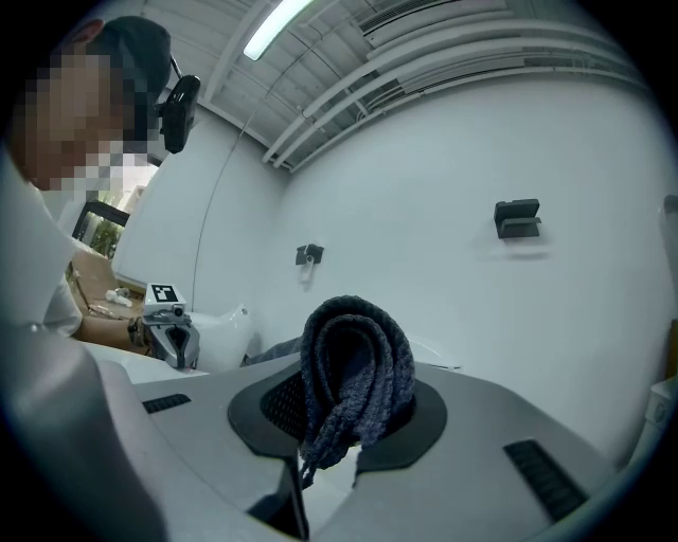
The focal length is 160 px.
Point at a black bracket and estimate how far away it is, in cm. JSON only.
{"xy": [309, 251], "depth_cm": 102.3}
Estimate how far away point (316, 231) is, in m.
1.217
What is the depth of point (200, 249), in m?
1.357
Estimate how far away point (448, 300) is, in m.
0.512
